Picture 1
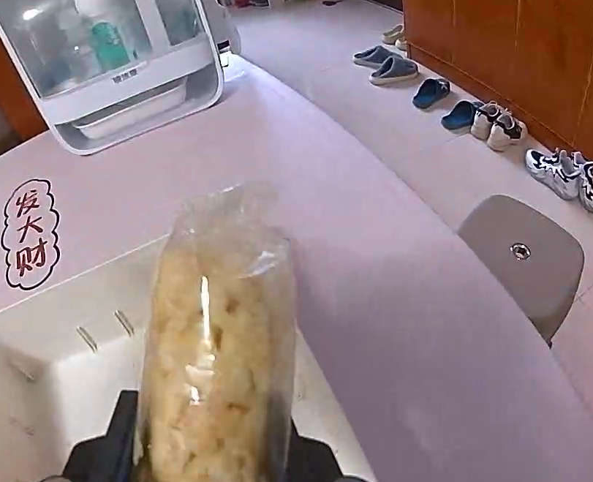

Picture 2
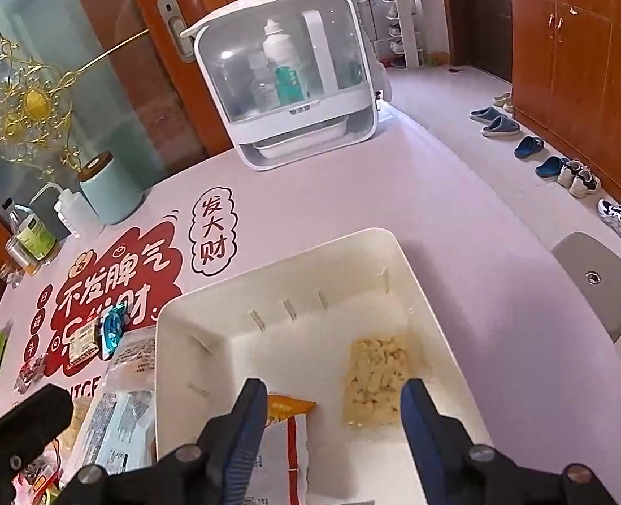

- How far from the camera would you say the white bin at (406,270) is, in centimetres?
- Around 29.0 cm
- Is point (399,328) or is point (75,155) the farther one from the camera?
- Point (75,155)
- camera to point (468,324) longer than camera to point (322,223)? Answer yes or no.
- No
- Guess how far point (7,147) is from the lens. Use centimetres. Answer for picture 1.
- Around 68.1 cm
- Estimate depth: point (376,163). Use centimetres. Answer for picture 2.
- Around 54.1 cm
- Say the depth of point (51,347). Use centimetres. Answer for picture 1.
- Around 34.1 cm
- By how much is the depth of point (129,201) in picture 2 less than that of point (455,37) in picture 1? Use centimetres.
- 112.4 cm
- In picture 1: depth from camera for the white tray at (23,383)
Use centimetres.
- Around 32.9 cm
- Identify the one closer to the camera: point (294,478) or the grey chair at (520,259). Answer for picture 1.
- Point (294,478)
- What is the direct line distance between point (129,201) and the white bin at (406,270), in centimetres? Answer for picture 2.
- Around 61.0 cm
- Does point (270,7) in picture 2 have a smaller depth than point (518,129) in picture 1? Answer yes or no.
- Yes
